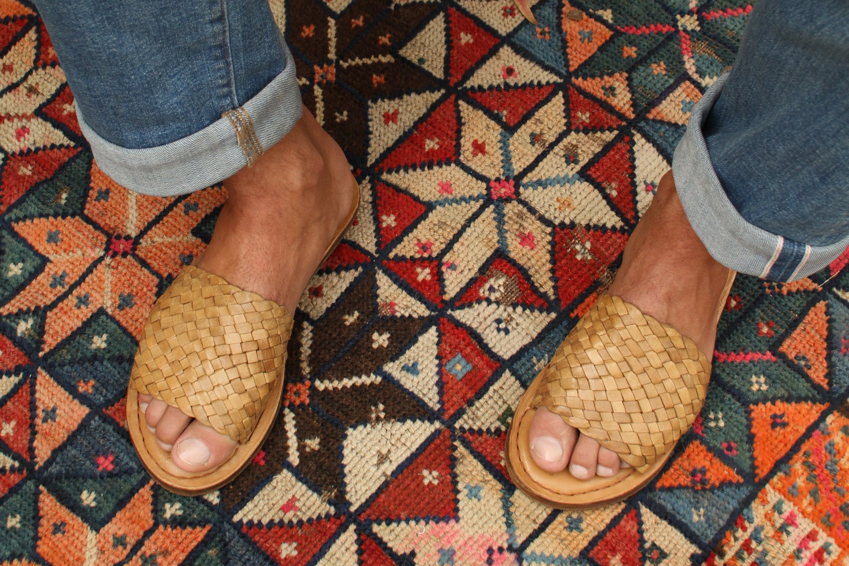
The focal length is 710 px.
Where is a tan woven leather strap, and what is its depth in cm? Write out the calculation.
Pixel: (626, 381)
Opposite edges: (558, 347), (694, 417)
Apparent size = √((694 − 558)² + (417 − 347)²) = 153 px
True size ≈ 10.7 cm
Depth = focal length × true size / apparent size = 710 × 10.7 / 153 = 49.7 cm
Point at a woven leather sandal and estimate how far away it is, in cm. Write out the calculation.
Pixel: (213, 369)
Opposite edges: (164, 486), (355, 183)
Apparent size = √((355 − 164)² + (486 − 183)²) = 358 px
True size ≈ 25.4 cm
Depth = focal length × true size / apparent size = 710 × 25.4 / 358 = 50.4 cm
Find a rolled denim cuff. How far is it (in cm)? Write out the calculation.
Pixel: (205, 143)
Opposite edges: (113, 178), (300, 105)
Apparent size = √((300 − 113)² + (178 − 105)²) = 201 px
True size ≈ 11.8 cm
Depth = focal length × true size / apparent size = 710 × 11.8 / 201 = 41.7 cm
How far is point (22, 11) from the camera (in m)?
0.69
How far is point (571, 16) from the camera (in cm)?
67.2
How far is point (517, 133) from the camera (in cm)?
63.3
